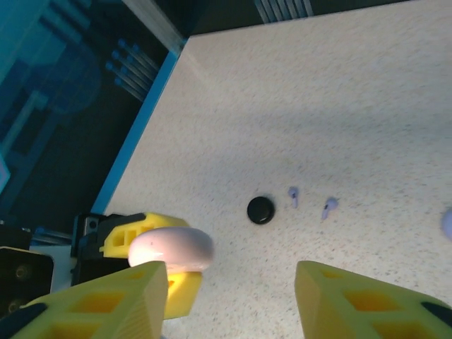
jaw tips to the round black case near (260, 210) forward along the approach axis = 31.6 centimeters
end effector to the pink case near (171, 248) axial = 4.3 centimeters
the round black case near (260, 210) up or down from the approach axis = down
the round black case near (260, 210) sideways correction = 5.3 centimeters to the right
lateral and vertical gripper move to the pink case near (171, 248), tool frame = 3.0 centimeters to the left, 2.7 centimeters down
